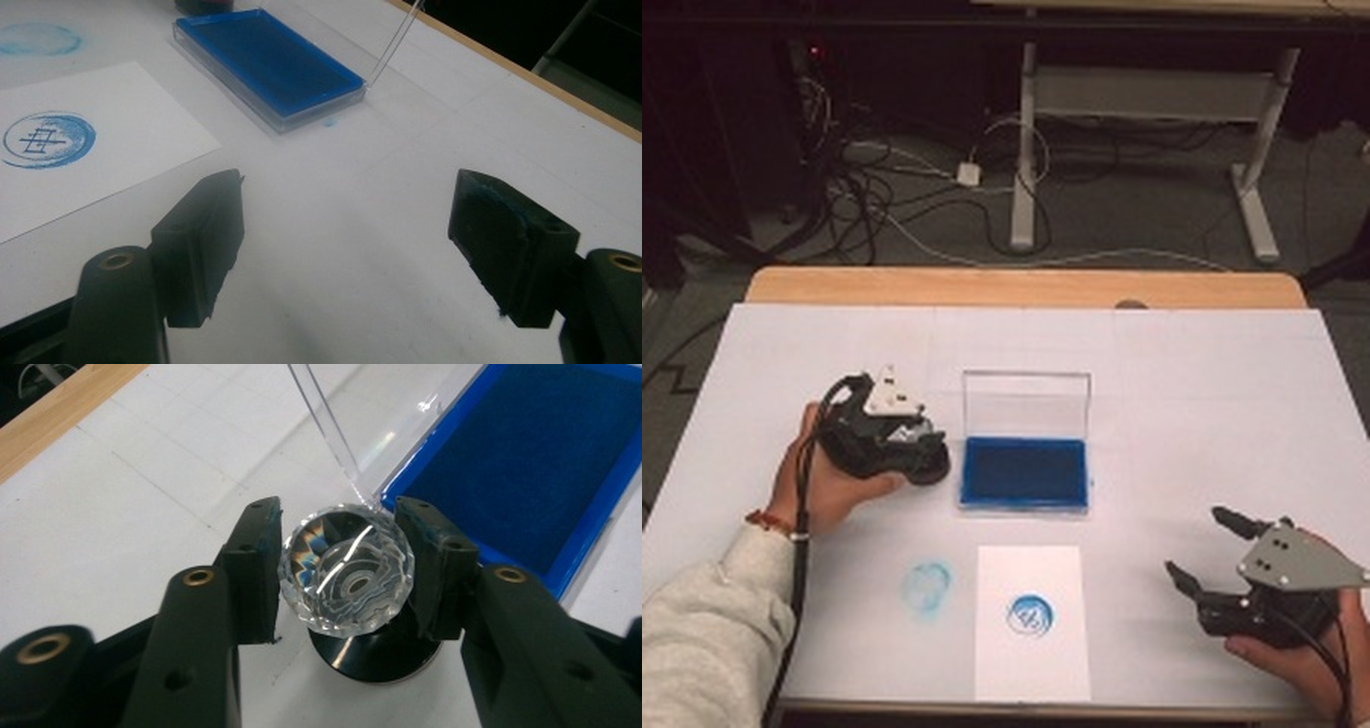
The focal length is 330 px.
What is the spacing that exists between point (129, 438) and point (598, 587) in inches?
10.94

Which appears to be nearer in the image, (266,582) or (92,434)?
(266,582)

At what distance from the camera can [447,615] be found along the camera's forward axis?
0.086 m

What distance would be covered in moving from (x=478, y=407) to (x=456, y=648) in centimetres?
12.0

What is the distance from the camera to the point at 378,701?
0.131m

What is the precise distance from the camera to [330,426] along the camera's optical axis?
198 millimetres

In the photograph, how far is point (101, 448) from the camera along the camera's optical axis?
224mm

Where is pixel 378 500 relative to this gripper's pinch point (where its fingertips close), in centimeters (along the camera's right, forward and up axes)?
(2.1, 4.4, 1.7)

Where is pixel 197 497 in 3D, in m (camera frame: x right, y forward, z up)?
(-0.072, 0.190, 0.028)

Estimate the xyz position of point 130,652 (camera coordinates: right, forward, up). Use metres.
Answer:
(-0.040, 0.069, -0.022)

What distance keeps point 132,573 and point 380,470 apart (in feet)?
0.475

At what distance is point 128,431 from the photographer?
226 mm

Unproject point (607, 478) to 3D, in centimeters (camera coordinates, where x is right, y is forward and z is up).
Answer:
(12.3, 14.0, 2.9)

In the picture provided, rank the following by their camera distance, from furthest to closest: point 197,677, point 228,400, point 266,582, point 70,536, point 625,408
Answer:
point 228,400, point 70,536, point 625,408, point 266,582, point 197,677

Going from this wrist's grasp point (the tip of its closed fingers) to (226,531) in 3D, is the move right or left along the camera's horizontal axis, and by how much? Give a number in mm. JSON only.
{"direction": "left", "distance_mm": 56}

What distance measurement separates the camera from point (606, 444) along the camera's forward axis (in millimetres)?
147

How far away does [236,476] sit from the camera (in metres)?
0.193

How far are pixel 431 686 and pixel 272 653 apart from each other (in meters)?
0.067

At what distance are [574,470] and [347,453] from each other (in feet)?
0.355

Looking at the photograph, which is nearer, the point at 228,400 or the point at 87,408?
the point at 228,400

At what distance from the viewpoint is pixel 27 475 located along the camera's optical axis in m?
0.223

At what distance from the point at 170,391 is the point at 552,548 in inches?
10.04

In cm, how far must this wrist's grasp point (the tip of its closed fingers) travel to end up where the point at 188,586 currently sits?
5.0

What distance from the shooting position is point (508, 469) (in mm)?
150

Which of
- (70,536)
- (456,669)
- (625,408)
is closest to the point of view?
(456,669)

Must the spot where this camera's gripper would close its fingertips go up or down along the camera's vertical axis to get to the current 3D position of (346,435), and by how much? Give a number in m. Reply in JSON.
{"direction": "up", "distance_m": 0.060}

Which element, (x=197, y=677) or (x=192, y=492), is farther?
(x=192, y=492)
